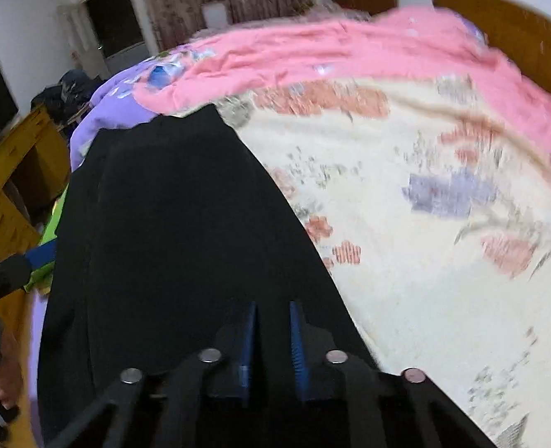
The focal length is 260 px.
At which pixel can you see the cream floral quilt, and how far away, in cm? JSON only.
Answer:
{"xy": [434, 240], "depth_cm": 18.2}

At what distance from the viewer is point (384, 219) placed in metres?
0.199

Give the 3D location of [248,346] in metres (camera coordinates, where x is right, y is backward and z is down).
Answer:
(-0.010, -0.085, 0.044)

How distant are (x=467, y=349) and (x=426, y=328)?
38 mm

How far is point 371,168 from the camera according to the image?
0.234 m

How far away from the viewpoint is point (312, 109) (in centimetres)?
29.9

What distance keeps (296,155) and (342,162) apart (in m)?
0.046

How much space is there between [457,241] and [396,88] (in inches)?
10.62

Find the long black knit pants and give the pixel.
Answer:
[169, 236]

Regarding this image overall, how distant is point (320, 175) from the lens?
231 mm

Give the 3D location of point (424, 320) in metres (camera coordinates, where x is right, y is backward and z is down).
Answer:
(0.101, -0.142, 0.062)

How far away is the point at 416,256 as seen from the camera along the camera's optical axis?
0.175 m

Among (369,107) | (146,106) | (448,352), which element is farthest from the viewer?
(146,106)

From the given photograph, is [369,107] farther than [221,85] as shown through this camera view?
No

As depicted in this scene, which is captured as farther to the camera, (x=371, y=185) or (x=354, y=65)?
(x=354, y=65)

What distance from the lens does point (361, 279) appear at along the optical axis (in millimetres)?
166

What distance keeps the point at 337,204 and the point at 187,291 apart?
0.136m

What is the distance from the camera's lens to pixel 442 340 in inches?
5.12

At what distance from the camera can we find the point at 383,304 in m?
0.153
